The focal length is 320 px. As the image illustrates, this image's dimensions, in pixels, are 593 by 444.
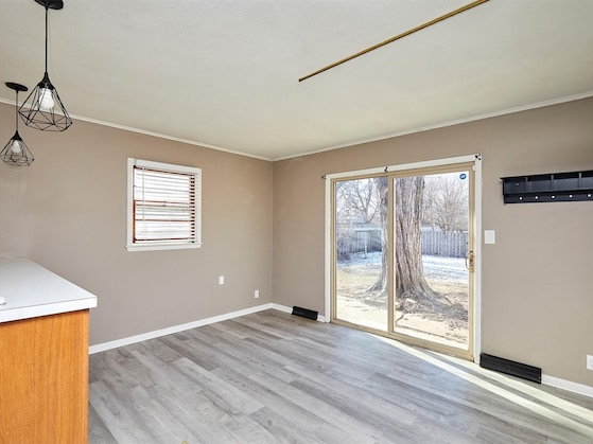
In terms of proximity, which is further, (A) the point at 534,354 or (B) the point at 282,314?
(B) the point at 282,314

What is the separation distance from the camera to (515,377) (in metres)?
2.90

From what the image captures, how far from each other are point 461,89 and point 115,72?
269 centimetres

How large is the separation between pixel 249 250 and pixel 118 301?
76.8 inches

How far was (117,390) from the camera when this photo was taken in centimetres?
264

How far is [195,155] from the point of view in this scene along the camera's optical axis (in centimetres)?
427

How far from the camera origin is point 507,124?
302 cm

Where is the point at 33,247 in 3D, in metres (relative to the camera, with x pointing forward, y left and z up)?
(3.04, 2.51, -0.24)

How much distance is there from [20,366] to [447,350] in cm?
359

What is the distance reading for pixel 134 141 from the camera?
3.70 meters

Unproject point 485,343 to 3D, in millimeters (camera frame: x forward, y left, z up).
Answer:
(3140, -1881, -1215)

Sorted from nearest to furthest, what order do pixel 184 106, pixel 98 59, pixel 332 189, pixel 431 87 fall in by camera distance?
pixel 98 59, pixel 431 87, pixel 184 106, pixel 332 189

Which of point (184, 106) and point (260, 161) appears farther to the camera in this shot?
point (260, 161)

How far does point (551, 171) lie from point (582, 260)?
2.62ft

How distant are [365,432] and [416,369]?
3.79ft

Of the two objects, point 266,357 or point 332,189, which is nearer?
point 266,357

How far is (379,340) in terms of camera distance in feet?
12.5

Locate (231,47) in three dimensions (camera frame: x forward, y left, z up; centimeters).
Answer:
(197, 40, 109)

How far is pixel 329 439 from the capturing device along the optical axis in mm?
2073

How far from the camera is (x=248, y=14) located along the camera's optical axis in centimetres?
166

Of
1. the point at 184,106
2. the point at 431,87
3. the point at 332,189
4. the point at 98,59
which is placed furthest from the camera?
the point at 332,189

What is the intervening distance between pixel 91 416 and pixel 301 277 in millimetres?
3062

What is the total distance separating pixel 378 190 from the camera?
4065 millimetres
